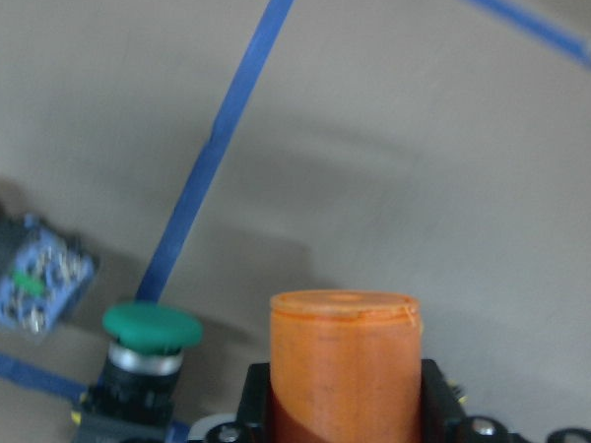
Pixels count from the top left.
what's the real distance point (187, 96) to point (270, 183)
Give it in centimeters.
5.5 cm
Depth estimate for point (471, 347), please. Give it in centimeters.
22.1 cm
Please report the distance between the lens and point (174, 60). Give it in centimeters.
21.1 cm
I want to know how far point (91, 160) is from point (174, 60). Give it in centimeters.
5.9 cm
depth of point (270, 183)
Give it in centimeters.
21.4 cm
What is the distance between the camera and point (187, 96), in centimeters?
21.1 cm
